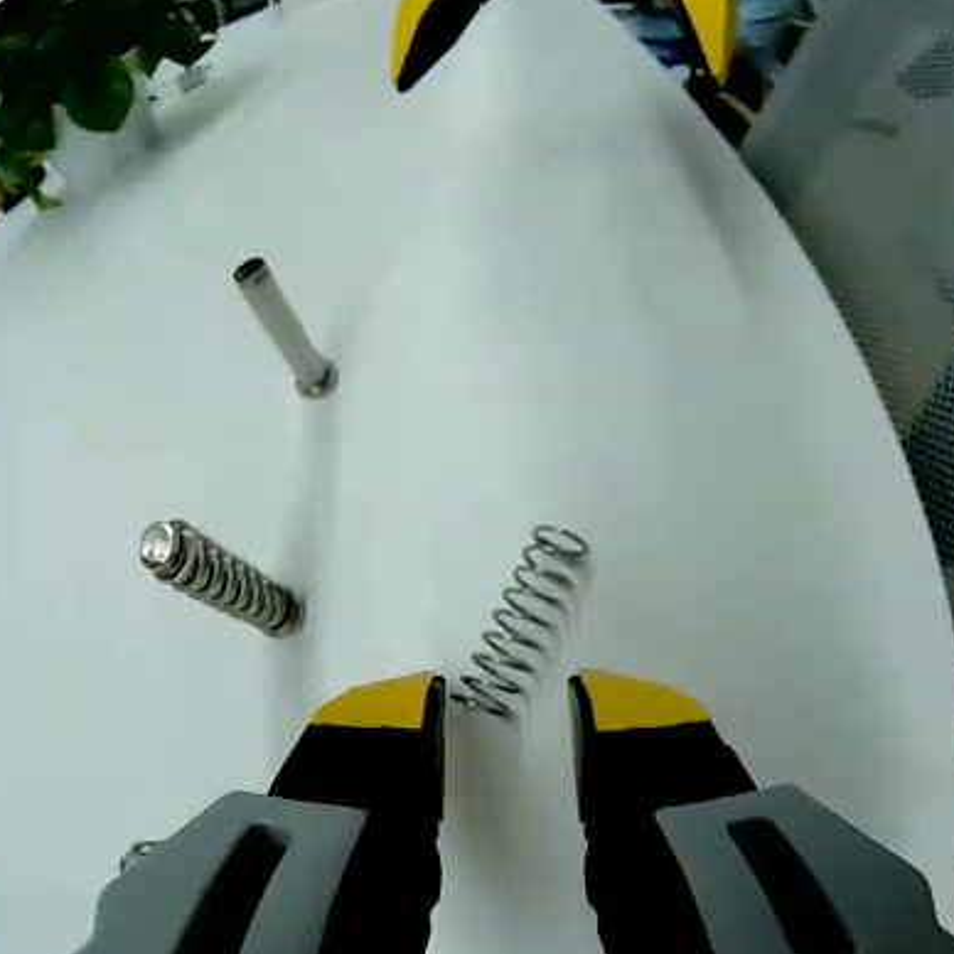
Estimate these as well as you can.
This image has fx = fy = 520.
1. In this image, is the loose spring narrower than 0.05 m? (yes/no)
Yes
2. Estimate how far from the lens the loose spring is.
0.135 m
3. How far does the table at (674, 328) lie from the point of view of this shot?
0.180 m
